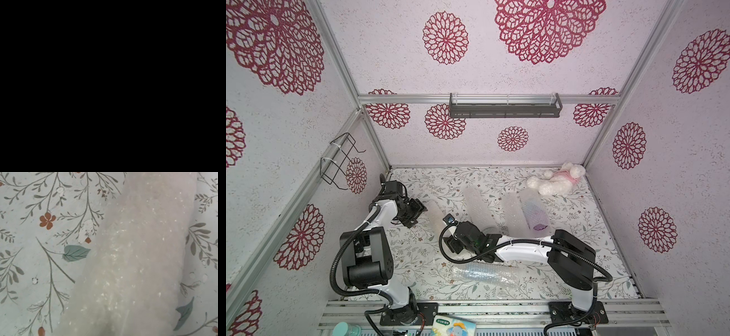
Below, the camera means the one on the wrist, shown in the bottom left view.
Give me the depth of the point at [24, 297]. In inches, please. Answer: 8.5 in
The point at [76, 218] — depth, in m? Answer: 0.245 m
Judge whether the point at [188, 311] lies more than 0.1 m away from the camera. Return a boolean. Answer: True
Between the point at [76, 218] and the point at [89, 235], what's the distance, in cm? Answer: 2.5 cm
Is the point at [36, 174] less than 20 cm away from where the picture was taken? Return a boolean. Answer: False
